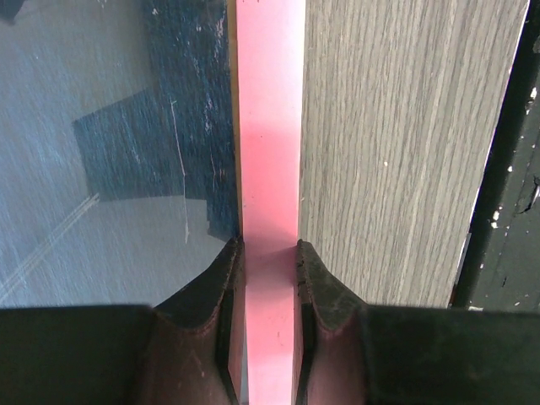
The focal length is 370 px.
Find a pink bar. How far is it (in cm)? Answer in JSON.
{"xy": [270, 18], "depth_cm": 11.5}
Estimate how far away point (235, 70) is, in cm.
12.1
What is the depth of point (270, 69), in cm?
11.9
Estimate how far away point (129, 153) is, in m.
0.146
